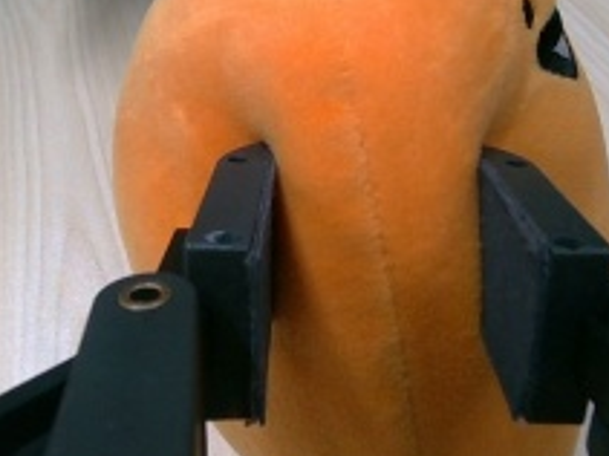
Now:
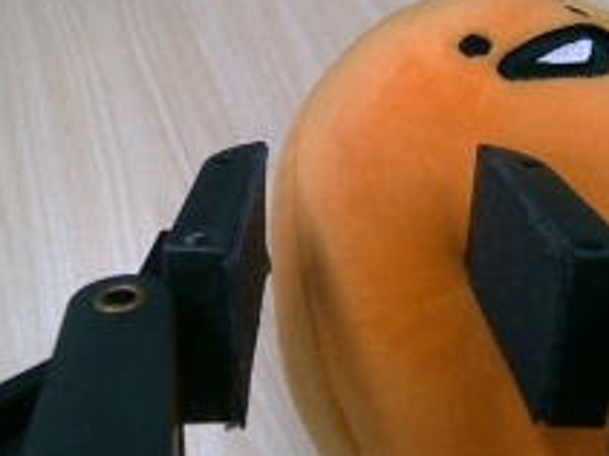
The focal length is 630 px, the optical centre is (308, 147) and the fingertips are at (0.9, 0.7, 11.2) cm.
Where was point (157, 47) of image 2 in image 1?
[96, 68]
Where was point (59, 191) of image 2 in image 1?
out of view
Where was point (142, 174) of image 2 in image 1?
[60, 188]
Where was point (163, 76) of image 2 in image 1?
[97, 95]
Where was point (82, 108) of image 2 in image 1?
[12, 121]
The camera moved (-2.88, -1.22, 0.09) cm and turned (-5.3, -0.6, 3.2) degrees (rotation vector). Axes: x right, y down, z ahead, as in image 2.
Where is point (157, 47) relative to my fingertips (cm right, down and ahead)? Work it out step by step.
Same point in image 1: (96, 68)
Lens distortion: small
Corrected for the turn = (96, 68) rotated by (5.3, 0.6, -3.2) degrees = (94, 20)
Disparity in x = 94 - 157 = -63 px
Pixels from centre = 94 - 308 = -214 px
Depth = (focal length * move right - pixels from centre * move ahead) / disparity = (630 * (-2.88) - (-214) * 0.09) / (-63) = (-1814.4 - (-19.26)) / (-63) = -1795.14 / (-63) = 28.5 cm
Right of the camera = (x - centre x) * depth / focal length = (157 - 308) * 28.5 / 630 = -6.8 cm
Down from the camera = (y - centre y) * depth / focal length = (47 - 147) * 28.5 / 630 = -4.5 cm
From the fingertips = (right, down, depth) - fingertips = (-6.8, -4.5, 28.5) - (0.9, 0.7, 11.2) = (-7.7, -5.2, 17.3) cm
Is that point where the fingertips would close? no
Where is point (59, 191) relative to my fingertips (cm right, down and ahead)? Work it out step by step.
Same point in image 1: out of view, so can't triangulate
Estimated depth: about 24.0 cm
Right of the camera = (x - centre x) * depth / focal length = (59 - 308) * 24.0 / 630 = -9.5 cm
Down from the camera = (y - centre y) * depth / focal length = (191 - 147) * 24.0 / 630 = 1.7 cm
From the fingertips = (right, down, depth) - fingertips = (-9.5, 1.7, 24.0) - (0.9, 0.7, 11.2) = (-10.4, 1.0, 12.8) cm
Is that point where the fingertips would close? no
